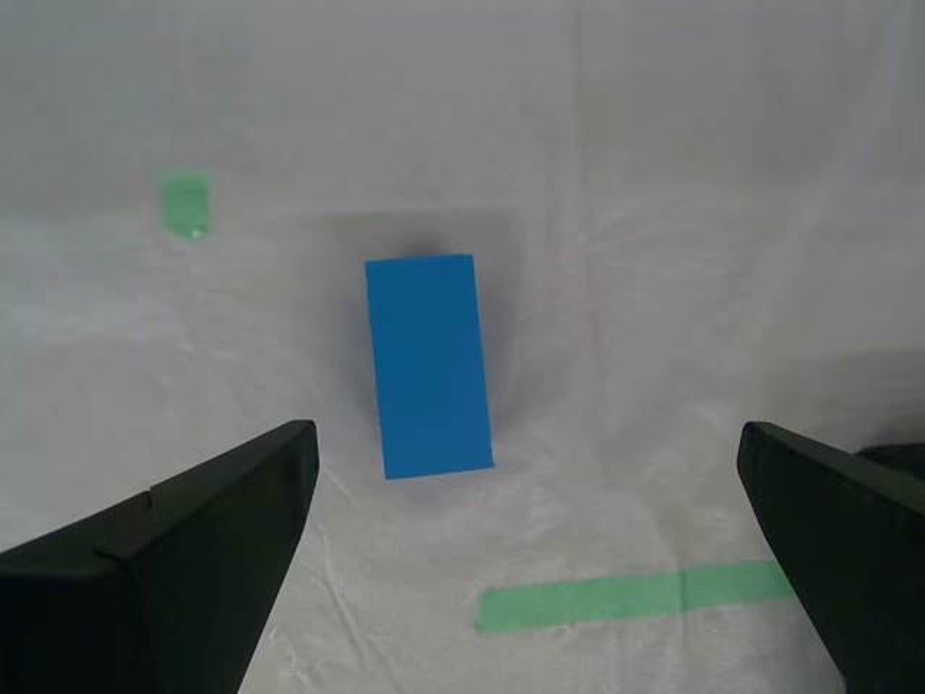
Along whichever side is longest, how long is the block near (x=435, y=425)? Roughly 3.1 in
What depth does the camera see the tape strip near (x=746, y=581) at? Roughly 10.1 in
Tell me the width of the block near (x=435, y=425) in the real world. Roughly 1.5 in
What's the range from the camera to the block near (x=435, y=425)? Roughly 8.0 in
